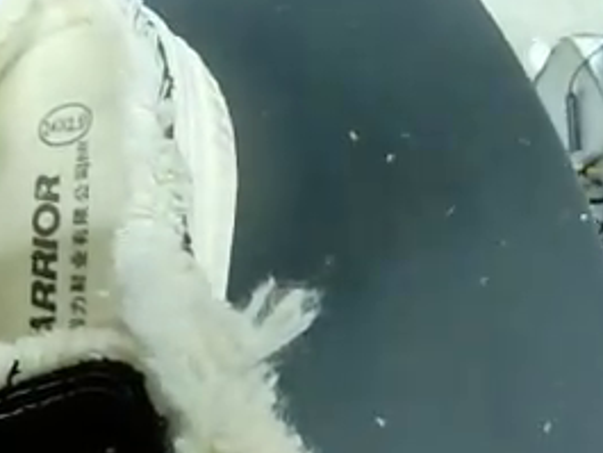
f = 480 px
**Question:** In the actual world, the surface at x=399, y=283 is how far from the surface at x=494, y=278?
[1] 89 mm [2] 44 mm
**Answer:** [2] 44 mm

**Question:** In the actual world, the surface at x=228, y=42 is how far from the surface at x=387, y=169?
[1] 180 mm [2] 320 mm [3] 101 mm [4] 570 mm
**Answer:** [3] 101 mm

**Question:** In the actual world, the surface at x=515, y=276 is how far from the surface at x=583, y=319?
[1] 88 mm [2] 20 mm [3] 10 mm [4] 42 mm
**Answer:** [4] 42 mm

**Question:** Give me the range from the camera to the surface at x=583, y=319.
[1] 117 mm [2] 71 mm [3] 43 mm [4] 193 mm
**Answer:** [4] 193 mm

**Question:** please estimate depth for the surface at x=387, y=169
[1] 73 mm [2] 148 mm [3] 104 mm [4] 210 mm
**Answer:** [4] 210 mm

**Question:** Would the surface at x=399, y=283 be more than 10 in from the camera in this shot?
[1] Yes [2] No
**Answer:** [2] No

